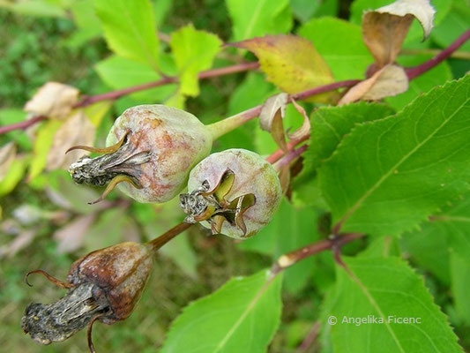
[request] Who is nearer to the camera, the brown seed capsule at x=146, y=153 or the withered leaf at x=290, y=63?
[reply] the brown seed capsule
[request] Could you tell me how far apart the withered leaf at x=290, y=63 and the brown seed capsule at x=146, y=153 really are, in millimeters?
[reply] 37 mm
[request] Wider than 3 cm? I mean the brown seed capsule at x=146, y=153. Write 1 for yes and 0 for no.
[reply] 0
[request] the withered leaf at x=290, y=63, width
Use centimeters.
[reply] 1.0 cm
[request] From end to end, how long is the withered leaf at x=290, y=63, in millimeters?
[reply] 19 mm
